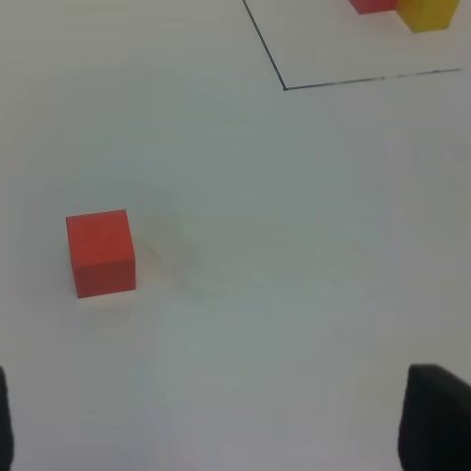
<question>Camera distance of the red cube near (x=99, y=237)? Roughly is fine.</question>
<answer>37 cm, roughly.</answer>
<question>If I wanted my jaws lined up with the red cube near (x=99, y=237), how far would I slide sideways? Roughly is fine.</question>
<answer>I'd say 6 cm left.</answer>
